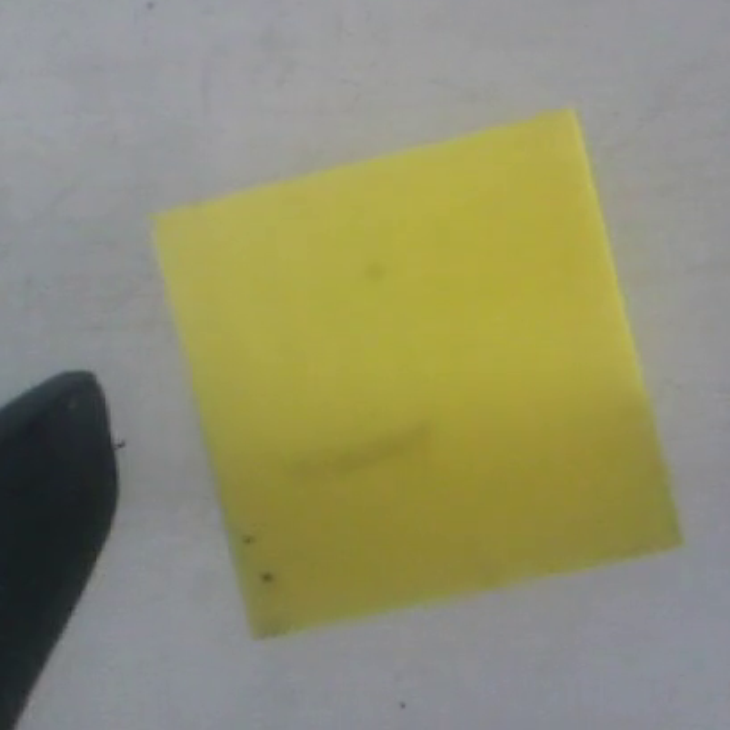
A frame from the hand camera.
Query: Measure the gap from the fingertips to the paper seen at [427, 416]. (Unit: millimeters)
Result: 13
